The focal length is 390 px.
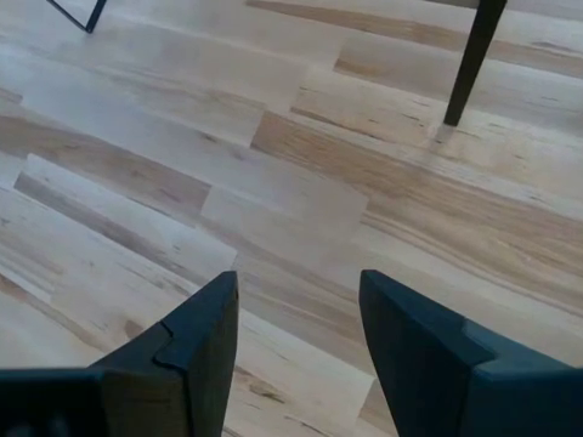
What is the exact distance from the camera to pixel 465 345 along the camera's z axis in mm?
67

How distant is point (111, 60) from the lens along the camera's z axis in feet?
1.355

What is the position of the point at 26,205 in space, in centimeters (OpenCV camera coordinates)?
(-28.8, -1.4, 40.6)

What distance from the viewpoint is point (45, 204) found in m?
0.400

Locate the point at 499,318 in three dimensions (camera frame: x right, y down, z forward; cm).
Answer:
(14.9, 7.2, 29.0)

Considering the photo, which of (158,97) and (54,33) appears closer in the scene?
(158,97)

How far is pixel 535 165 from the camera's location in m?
0.303

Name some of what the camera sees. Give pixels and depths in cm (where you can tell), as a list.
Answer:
- table (237,196): 35.1 cm
- shelf legs (473,61)

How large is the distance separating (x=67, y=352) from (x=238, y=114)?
0.281 meters

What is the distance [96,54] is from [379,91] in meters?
0.310

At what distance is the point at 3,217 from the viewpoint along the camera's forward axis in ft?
1.348

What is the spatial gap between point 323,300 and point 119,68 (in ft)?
1.055

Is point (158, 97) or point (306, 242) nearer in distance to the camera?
point (306, 242)

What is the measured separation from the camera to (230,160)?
14.14 inches

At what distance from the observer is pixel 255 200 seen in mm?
346

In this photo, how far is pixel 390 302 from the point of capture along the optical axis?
8.6cm

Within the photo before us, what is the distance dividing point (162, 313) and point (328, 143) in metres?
0.212

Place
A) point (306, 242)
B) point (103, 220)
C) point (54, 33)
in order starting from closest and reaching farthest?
point (306, 242) → point (103, 220) → point (54, 33)
